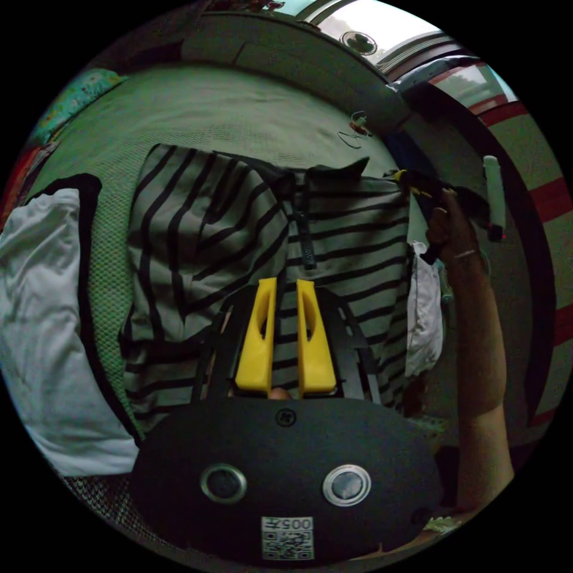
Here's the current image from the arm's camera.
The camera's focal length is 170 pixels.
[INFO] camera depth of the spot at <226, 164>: 17.2 cm
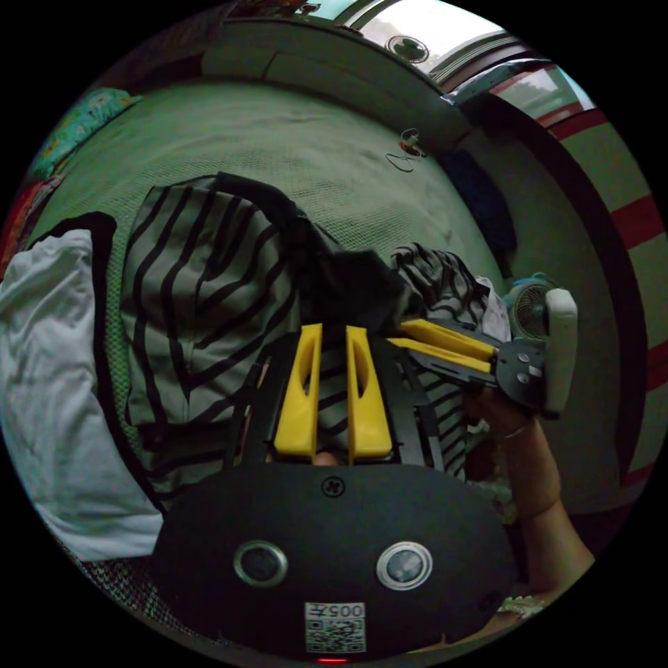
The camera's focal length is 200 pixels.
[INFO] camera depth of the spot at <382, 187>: 41.4 cm
